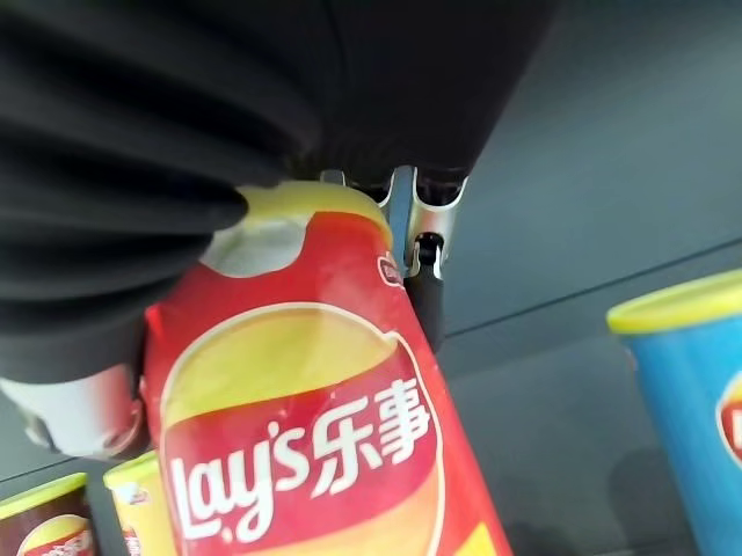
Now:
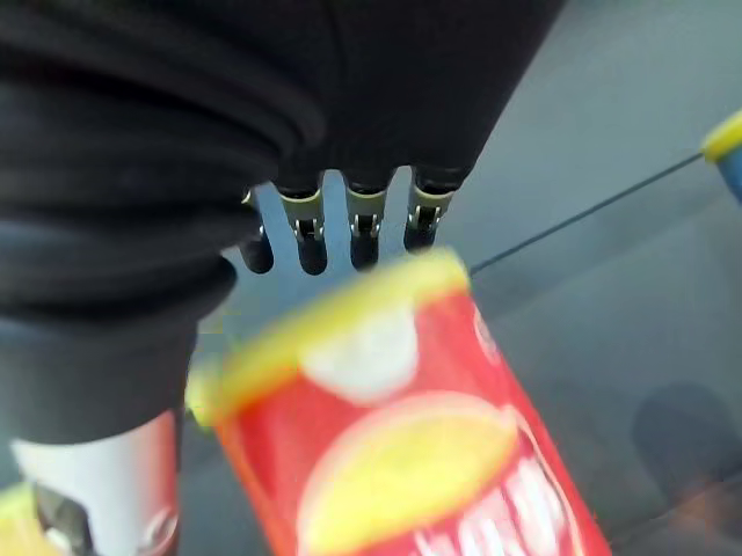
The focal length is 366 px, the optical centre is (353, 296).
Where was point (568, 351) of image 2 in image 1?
[543, 406]
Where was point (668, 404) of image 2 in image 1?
[624, 468]
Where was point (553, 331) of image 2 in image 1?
[533, 387]
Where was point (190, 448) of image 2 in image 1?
hidden
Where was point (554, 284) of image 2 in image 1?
[541, 349]
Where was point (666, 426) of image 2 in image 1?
[618, 485]
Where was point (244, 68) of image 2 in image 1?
on the gripper
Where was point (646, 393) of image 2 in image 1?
[605, 454]
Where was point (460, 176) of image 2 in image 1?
on the gripper
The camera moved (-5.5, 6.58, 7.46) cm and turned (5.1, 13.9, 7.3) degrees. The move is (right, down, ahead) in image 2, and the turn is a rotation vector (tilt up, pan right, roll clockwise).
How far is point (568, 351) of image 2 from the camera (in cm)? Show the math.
Same point in image 1: (543, 406)
Lens distortion: small
With the camera's turn undone = (543, 406) rotated by (-5.1, -13.9, -7.3) degrees = (458, 412)
Parallax in x = 458 − 568 = -110 px
Pixels from centre = 458 − 353 = 105 px
Depth = (focal length × move right − pixels from centre × move ahead) ÷ parallax = (366 × (-5.5) − 105 × 7.46) ÷ (-110) = (-2013 − 783.3) ÷ (-110) = -2796.3 ÷ (-110) = 25.4 cm
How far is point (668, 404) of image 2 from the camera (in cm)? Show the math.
Same point in image 1: (624, 468)
Lens distortion: small
With the camera's turn undone = (624, 468) rotated by (-5.1, -13.9, -7.3) degrees = (531, 454)
Parallax in x = 531 − 668 = -137 px
Pixels from centre = 531 − 353 = 178 px
Depth = (focal length × move right − pixels from centre × move ahead) ÷ parallax = (366 × (-5.5) − 178 × 7.46) ÷ (-137) = (-2013 − 1327.88) ÷ (-137) = -3340.88 ÷ (-137) = 24.4 cm
